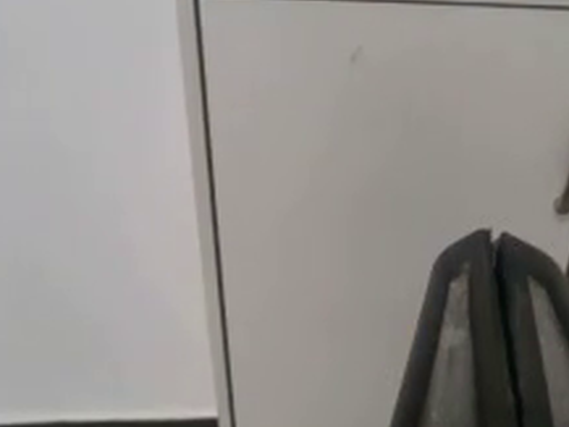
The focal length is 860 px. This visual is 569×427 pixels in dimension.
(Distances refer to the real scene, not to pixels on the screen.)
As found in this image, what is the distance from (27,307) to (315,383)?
45.5 cm

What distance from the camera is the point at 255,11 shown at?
465mm

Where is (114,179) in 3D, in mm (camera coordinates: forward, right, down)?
(882, -160, -31)

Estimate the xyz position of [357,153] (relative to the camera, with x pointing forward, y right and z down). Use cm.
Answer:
(52.1, 4.5, -3.5)

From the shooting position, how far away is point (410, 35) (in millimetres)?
476

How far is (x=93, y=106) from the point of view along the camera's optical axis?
0.835 m

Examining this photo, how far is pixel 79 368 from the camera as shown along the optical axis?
3.430 feet

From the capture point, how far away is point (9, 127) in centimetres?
85.0

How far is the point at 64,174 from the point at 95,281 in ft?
0.454

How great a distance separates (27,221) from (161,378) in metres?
0.260

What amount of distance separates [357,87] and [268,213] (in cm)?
10.0

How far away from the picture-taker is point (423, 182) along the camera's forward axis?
0.535 meters

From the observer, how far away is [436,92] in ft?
1.632

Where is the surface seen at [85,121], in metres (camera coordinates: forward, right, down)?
(0.846, -0.178, -0.082)

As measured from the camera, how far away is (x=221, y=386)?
0.631m

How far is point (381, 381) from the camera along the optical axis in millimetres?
650

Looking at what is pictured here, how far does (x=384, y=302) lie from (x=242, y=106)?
18.2 centimetres

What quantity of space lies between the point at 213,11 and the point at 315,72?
63 millimetres
